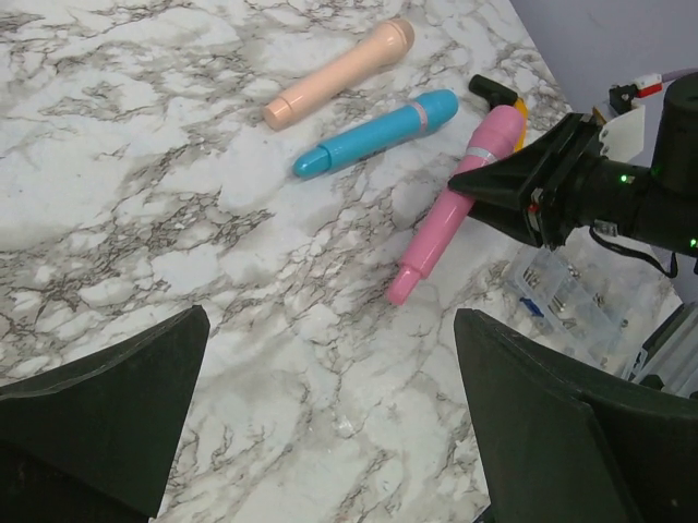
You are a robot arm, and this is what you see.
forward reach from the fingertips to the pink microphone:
0.29 m
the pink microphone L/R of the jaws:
Right
